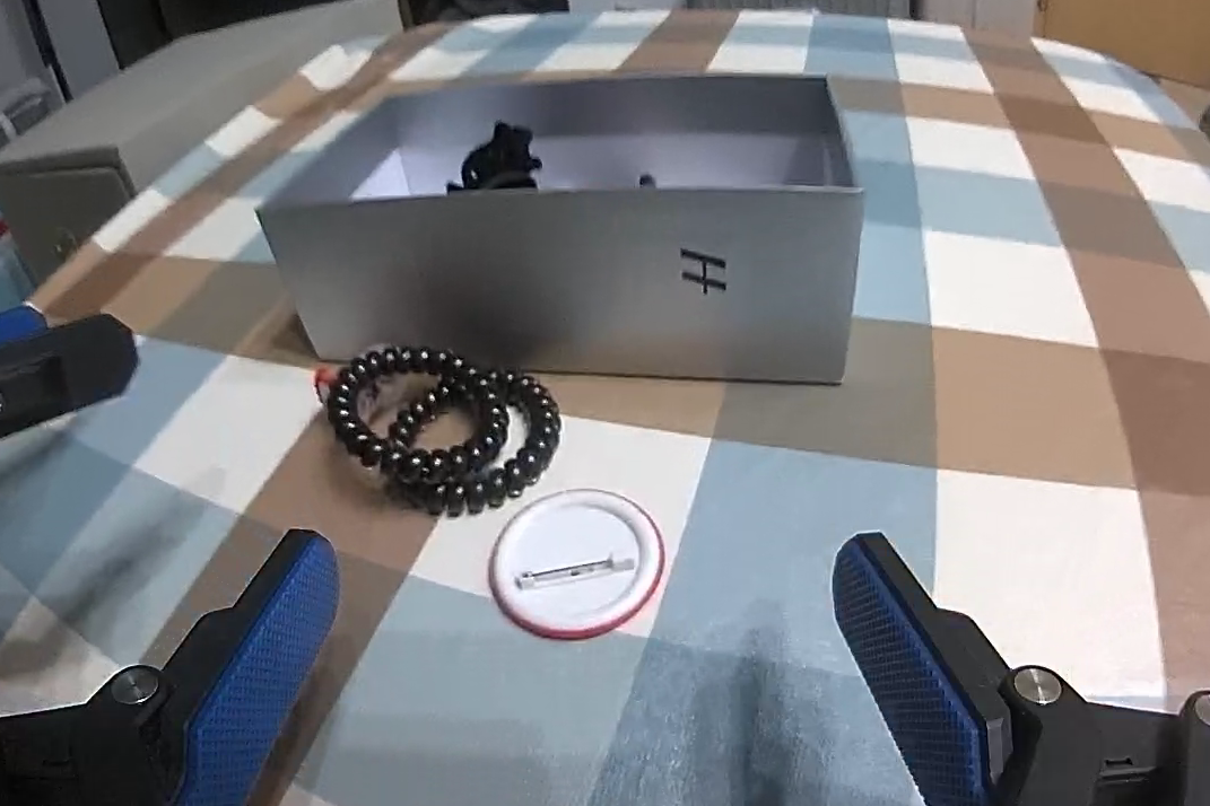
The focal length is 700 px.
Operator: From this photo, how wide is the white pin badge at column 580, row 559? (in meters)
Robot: 0.042 m.
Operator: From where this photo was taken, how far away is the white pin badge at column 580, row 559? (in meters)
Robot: 0.162 m.
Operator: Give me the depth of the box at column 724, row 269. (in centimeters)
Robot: 18.0 cm.
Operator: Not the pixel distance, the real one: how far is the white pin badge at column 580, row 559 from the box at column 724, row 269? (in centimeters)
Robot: 8.3 cm.
